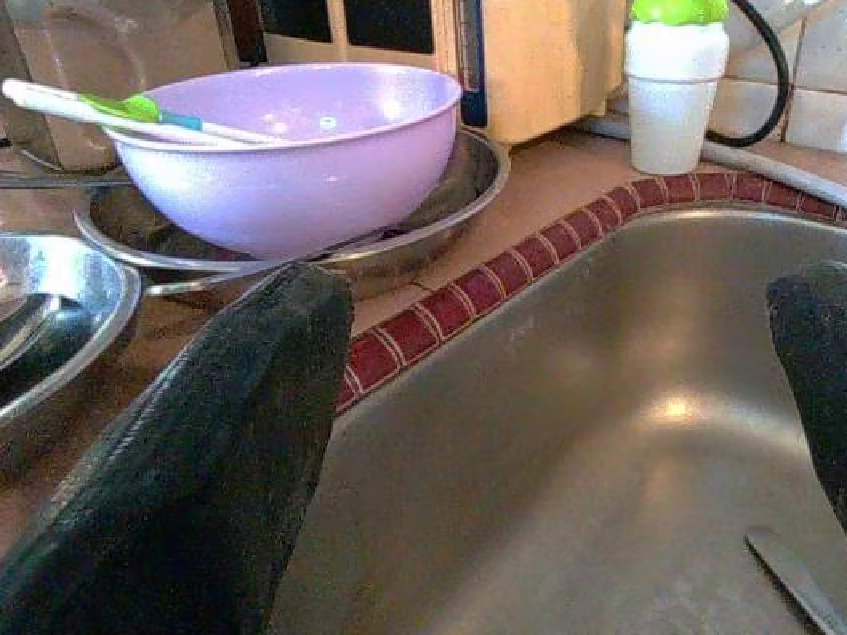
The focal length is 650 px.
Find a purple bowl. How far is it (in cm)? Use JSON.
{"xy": [343, 179], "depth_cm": 22.7}
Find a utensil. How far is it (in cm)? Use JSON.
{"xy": [762, 539], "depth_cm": 31.9}
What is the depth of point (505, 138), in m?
0.345
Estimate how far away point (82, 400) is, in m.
0.172
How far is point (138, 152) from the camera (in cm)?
22.8
